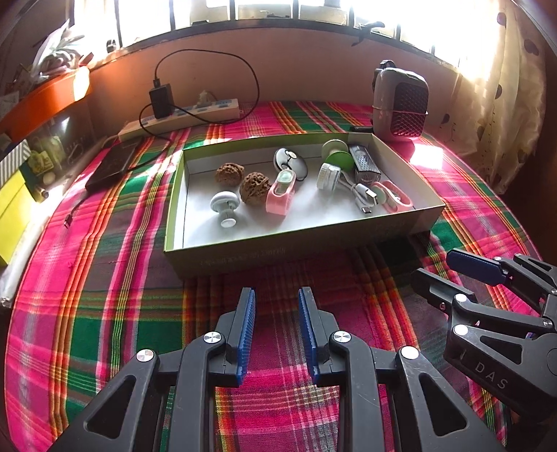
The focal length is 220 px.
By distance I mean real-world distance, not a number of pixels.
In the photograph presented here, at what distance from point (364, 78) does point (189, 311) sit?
24.16 inches

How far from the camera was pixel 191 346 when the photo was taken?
68 mm

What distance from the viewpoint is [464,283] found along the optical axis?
0.149m

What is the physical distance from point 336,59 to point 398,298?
0.536m

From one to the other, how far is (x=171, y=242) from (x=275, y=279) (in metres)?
0.079

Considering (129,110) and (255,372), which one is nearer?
(255,372)

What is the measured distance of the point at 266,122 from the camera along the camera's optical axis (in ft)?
1.212

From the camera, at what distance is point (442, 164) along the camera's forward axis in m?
0.304

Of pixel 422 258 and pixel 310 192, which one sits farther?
pixel 310 192

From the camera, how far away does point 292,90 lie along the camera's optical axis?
47.4 cm

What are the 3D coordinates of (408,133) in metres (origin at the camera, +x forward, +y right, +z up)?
(0.317, 0.223, 0.163)

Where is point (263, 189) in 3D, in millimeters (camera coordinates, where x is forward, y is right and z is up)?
(196, -14, 32)

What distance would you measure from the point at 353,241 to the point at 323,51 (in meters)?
0.489

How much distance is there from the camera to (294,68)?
1.423ft

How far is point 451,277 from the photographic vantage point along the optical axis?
0.508 feet

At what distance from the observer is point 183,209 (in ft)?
0.652

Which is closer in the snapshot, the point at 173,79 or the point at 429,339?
the point at 429,339

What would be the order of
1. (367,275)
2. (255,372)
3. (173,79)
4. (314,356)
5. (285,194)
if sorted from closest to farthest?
1. (314,356)
2. (255,372)
3. (367,275)
4. (285,194)
5. (173,79)

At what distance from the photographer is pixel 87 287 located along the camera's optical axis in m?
0.144

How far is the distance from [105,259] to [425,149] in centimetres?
50.7

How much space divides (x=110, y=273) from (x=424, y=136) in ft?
1.912

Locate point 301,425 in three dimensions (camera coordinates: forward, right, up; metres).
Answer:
(0.089, 0.014, -0.112)

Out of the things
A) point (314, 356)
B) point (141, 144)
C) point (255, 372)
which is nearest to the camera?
point (314, 356)
